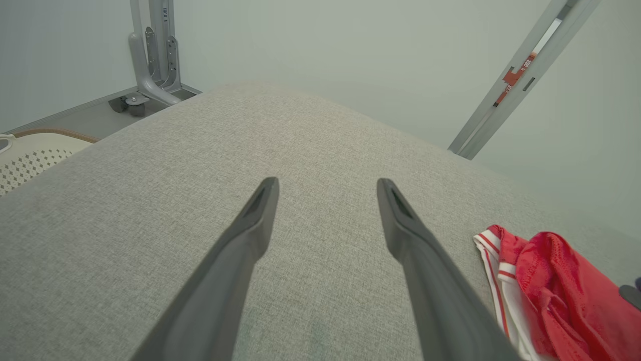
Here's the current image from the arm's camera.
Query: Point (x=131, y=53) closer than point (x=561, y=249)?
1. Yes 2. No
Result: 2.
Query: How far away from the viewer does the garment at (x=555, y=280) sit?
1. 19.3 cm 2. 41.0 cm 3. 28.1 cm 4. 59.6 cm
Result: 1.
Query: the depth at point (x=493, y=262)?
1. 23.4 cm 2. 33.1 cm
Result: 1.
Query: quick check: point (x=472, y=15) or point (x=120, y=239) closer to cam?
1. point (x=120, y=239) 2. point (x=472, y=15)
Result: 1.
Query: Tell me the distance from the viewpoint to point (x=539, y=314).
1. 17.8 cm 2. 28.4 cm
Result: 1.
Query: what's the real distance point (x=539, y=314) to the garment at (x=555, y=280)
1. 1.8 cm 2. 7.9 cm 3. 0.8 cm 4. 3.7 cm
Result: 4.
Query: Would you say point (x=369, y=293) lies more than 30 cm from where the camera is?
1. Yes 2. No
Result: 2.
